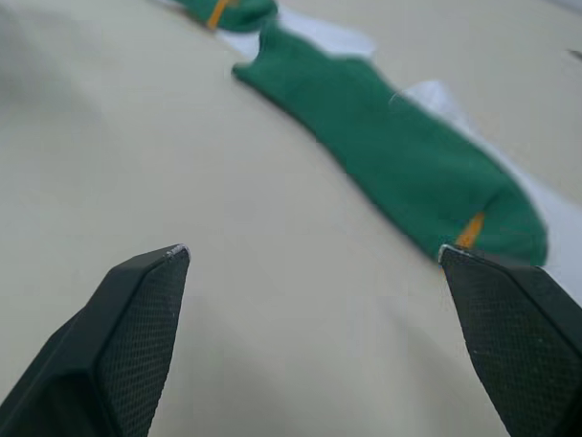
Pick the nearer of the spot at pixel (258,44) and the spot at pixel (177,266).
spot at pixel (177,266)
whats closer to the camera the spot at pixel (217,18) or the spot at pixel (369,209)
spot at pixel (369,209)
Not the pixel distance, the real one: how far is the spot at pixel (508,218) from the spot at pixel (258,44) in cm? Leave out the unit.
20.5
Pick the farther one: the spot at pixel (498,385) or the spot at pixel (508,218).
spot at pixel (508,218)
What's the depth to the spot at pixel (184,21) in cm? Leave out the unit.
30.1
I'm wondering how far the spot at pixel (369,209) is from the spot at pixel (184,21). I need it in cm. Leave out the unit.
22.7
